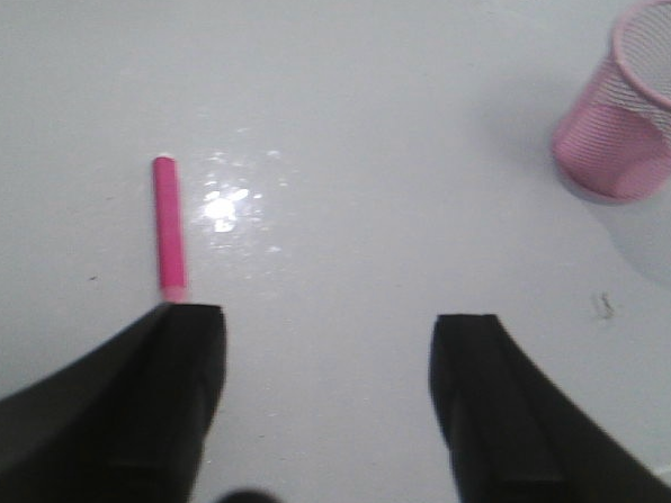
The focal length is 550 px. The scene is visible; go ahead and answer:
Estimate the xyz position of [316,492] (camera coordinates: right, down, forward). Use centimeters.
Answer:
(-1.0, 12.4, 29.6)

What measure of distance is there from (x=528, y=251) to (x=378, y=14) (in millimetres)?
229

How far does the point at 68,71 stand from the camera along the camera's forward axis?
41.2 centimetres

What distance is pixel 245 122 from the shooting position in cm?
39.4

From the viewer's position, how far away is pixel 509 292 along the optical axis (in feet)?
1.125

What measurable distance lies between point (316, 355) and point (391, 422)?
0.055m

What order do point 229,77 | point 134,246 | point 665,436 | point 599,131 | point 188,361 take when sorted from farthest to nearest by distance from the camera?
point 229,77 → point 134,246 → point 599,131 → point 665,436 → point 188,361

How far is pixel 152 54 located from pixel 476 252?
0.284 meters

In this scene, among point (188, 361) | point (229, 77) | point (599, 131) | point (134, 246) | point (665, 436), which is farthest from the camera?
point (229, 77)

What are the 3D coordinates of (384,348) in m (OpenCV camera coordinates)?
(0.029, 0.057, 0.327)

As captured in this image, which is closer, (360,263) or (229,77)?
(360,263)

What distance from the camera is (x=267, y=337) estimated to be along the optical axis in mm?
329

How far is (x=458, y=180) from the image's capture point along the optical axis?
14.79 inches

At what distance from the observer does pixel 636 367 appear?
32.5cm

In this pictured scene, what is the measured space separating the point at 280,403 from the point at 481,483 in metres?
0.244

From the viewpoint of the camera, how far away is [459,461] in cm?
9.3

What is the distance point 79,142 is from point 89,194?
1.75 inches

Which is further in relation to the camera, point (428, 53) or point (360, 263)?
point (428, 53)

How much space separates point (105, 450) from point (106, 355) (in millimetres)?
18

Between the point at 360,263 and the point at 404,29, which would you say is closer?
the point at 360,263

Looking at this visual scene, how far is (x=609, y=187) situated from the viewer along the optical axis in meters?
0.358

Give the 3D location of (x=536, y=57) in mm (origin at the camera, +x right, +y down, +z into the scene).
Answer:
(156, -150, 422)

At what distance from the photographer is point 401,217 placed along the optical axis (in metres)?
0.363
